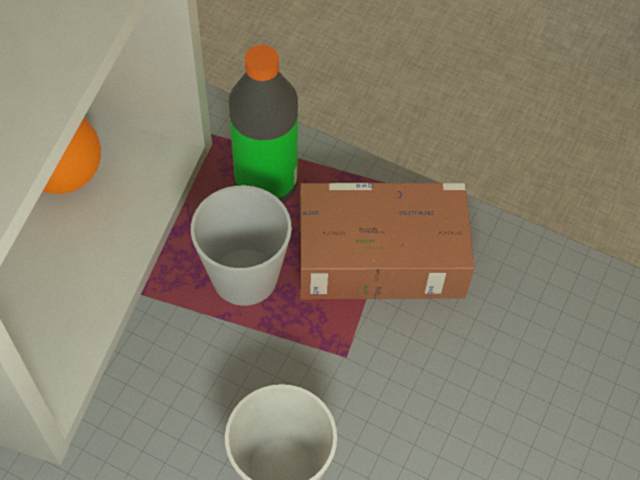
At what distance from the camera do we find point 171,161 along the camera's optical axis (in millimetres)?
1067

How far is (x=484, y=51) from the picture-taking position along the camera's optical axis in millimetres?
2229

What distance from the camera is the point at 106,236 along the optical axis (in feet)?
3.34

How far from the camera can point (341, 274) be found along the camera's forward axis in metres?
0.97

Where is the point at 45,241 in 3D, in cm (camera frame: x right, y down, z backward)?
(-26.7, 0.1, -101.5)

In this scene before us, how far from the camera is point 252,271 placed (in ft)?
3.03

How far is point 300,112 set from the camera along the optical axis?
2.13 m

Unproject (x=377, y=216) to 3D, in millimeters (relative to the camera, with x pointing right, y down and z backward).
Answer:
(54, -22, -987)

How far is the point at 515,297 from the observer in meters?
1.01

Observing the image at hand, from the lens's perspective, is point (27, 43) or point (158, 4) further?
point (158, 4)

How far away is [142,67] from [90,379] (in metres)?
0.30

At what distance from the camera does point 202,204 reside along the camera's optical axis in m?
0.95

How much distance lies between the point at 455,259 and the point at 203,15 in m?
1.44

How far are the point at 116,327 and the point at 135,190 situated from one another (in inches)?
6.01

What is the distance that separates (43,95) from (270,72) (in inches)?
9.18

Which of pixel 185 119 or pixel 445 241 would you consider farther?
pixel 185 119

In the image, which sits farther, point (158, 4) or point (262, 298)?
point (262, 298)

